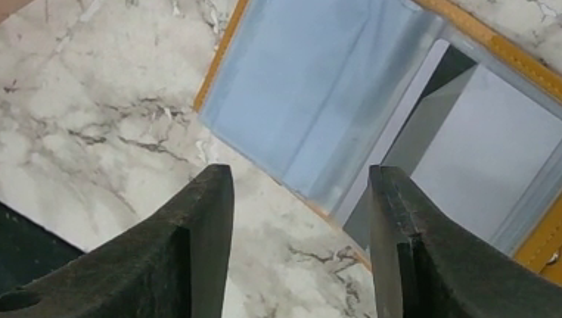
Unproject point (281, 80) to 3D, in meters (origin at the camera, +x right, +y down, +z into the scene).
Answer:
(0.000, -0.032, 0.253)

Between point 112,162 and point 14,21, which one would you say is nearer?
point 112,162

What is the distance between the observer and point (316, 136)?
25.3cm

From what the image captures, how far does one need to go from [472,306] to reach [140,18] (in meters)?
0.273

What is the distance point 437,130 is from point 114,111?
0.598 ft

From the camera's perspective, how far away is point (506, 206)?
209 mm

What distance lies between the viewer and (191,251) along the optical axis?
0.339ft

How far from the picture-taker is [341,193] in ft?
0.830

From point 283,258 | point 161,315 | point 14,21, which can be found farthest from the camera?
point 14,21

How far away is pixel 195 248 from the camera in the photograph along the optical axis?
4.19 inches

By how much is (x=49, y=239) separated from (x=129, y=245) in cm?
31.7

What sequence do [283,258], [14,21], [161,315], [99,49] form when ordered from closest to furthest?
[161,315]
[283,258]
[99,49]
[14,21]

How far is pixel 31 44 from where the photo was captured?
365mm

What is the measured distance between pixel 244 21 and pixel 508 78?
10.6 cm

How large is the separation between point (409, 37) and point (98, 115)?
0.187 m

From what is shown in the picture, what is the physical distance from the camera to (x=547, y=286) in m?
0.077

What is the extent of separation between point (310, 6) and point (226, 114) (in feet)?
0.194

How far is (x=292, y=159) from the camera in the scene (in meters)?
0.261

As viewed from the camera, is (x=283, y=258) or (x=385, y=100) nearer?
(x=385, y=100)

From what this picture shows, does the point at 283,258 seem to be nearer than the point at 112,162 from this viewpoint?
Yes

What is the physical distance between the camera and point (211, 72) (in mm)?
281

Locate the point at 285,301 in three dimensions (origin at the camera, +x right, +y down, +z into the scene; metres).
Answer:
(0.003, 0.063, 0.296)

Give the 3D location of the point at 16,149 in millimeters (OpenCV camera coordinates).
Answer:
(-156, -7, 393)
